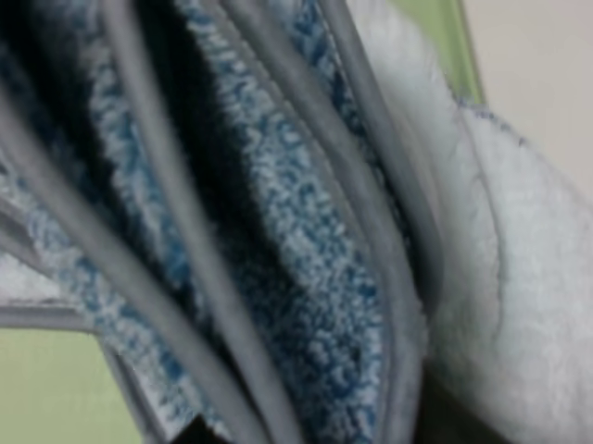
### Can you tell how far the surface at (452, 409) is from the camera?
8.7cm.

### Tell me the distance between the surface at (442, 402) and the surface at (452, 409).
0.2cm.

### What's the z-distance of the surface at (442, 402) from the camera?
8.8cm.

